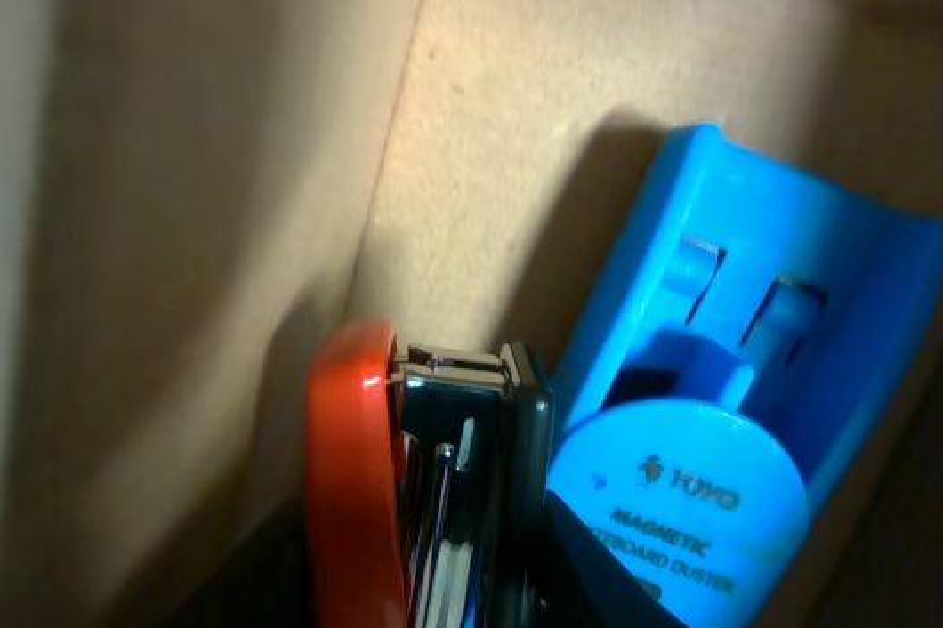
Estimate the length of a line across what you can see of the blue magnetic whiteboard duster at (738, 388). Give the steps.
Real size ≈ 5.9 cm
Endpoints: (583, 313), (861, 447)
Size in pixels = √((861 - 583)² + (447 - 313)²) = 309 px
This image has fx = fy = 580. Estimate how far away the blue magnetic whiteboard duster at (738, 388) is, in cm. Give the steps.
Distance from the camera = focal length × real size / size in pixels = 580 × 5.9 / 309 = 11.1 cm
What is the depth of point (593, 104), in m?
0.12
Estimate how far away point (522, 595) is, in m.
0.08
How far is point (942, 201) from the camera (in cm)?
11.9
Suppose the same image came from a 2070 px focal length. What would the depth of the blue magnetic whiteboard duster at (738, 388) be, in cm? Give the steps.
Distance from the camera = focal length × real size / size in pixels = 2070 × 5.9 / 309 = 39.5 cm
